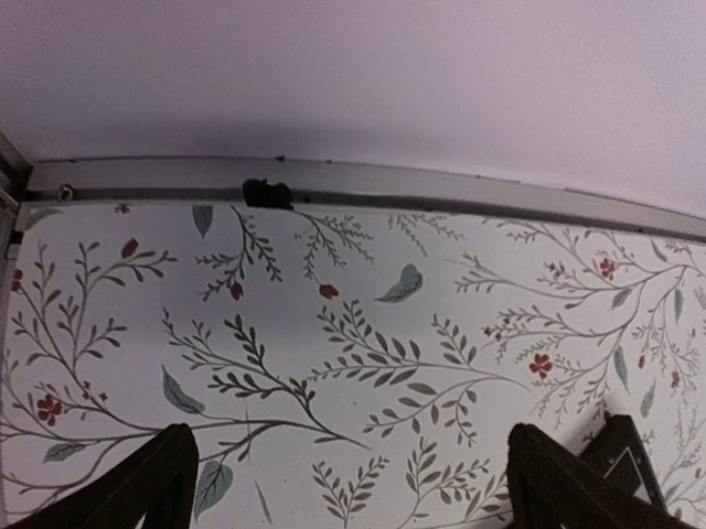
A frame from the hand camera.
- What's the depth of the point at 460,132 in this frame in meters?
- 0.199 m
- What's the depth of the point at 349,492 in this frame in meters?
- 0.151 m
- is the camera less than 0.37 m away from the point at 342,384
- yes
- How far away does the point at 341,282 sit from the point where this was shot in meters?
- 0.183 m
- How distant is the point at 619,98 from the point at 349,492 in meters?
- 0.247 m
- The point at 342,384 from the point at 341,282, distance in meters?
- 0.049 m
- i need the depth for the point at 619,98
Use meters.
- 0.158 m
